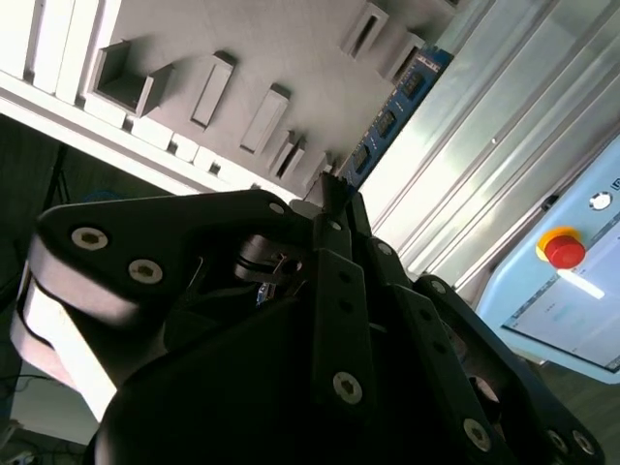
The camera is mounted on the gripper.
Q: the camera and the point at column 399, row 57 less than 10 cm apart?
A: No
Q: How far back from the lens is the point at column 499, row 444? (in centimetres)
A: 6.9 cm
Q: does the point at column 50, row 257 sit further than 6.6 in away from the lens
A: No
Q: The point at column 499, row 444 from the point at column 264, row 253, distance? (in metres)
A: 0.072 m
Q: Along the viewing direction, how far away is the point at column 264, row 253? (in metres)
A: 0.112 m
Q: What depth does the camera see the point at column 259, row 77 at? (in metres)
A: 0.293 m
